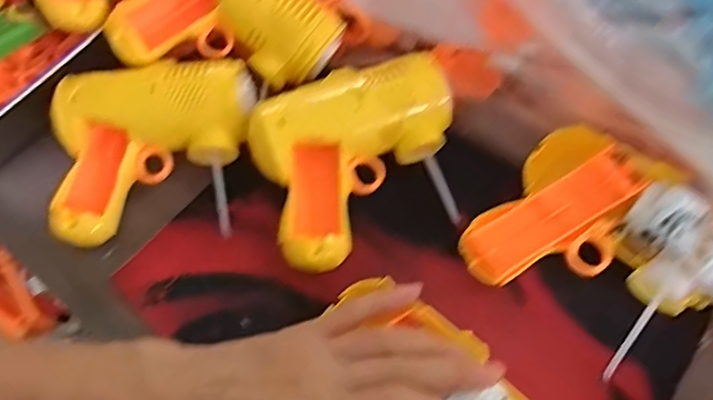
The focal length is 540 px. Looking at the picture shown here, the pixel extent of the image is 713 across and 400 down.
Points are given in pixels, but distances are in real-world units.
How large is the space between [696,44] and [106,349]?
1.262 ft

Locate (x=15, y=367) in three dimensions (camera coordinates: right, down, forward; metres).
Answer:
(-0.172, 0.085, 0.274)

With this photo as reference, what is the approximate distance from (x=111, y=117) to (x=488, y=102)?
0.858 feet

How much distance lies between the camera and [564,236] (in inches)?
13.19

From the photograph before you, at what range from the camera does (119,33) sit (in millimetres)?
370

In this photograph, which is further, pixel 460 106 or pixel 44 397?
pixel 460 106

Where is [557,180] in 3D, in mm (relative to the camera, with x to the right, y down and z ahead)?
(129, -13, 348)

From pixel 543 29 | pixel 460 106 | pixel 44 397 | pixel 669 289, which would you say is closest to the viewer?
pixel 44 397

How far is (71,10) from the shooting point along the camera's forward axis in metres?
0.37

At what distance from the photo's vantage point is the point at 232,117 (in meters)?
0.36

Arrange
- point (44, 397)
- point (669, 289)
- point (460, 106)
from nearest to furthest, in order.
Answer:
point (44, 397)
point (669, 289)
point (460, 106)

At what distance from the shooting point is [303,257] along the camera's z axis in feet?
1.10

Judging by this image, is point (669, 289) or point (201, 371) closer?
point (201, 371)

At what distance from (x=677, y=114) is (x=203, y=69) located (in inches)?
12.18

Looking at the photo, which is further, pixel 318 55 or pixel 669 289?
pixel 318 55

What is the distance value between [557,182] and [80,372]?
295 millimetres

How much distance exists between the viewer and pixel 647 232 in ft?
1.07

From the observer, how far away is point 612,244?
330 millimetres

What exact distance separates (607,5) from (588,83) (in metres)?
0.05

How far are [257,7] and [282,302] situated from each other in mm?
201

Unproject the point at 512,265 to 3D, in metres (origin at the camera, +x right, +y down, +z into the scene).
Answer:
(0.097, 0.041, 0.335)

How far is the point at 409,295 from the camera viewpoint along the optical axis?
30.7 centimetres

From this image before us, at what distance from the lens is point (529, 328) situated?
34.9 centimetres
